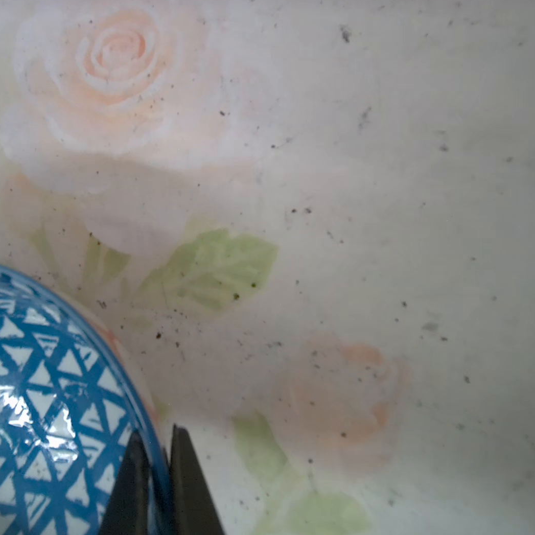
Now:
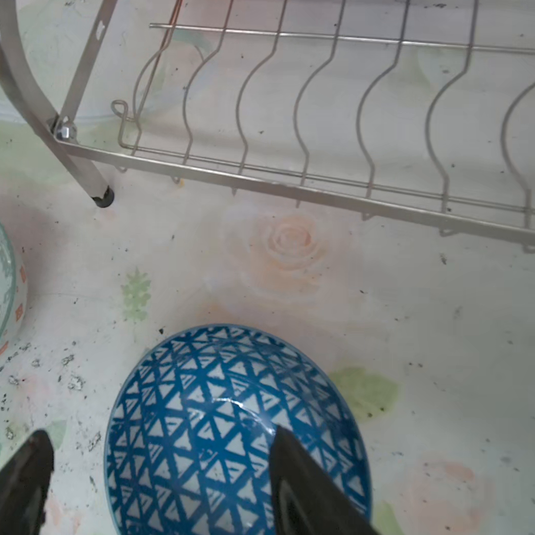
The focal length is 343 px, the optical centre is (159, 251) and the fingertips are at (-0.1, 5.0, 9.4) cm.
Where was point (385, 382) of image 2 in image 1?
[257, 246]
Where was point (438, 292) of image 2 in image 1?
[337, 89]
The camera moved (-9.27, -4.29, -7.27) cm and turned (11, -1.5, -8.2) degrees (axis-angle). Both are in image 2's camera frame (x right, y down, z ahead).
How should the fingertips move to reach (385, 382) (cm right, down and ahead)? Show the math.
In image 1: (257, 246)
Lens distortion: small
With the camera's turn undone = (257, 246) rotated by (-11, 1.5, 8.2) degrees = (264, 328)
Disparity in x = 264 - 385 = -121 px
Pixels from centre = 264 - 159 = 105 px
Depth = (focal length * move right - pixels from centre * move ahead) / disparity = (343 * (-9.27) - 105 * (-7.27)) / (-121) = (-3179.61 - (-763.35)) / (-121) = -2416.26 / (-121) = 20.0 cm
Right of the camera ~ 13.2 cm
Down from the camera ~ 7.1 cm
Offset = (right, down, depth) - fingertips = (13.2, 7.1, 20.0) - (-0.1, 5.0, 9.4) = (13.3, 2.1, 10.6) cm
Between the fingers? no
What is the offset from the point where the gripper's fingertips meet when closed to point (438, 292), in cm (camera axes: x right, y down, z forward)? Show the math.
In image 1: (337, 89)
Lens distortion: small, but non-square pixels can throw off triangulation
Depth ~ 20.4 cm
Right of the camera ~ 16.7 cm
Down from the camera ~ 2.2 cm
Offset = (right, down, depth) - fingertips = (16.7, 2.2, 20.4) - (-0.1, 5.0, 9.4) = (16.8, -2.8, 11.0) cm
Between the fingers? no
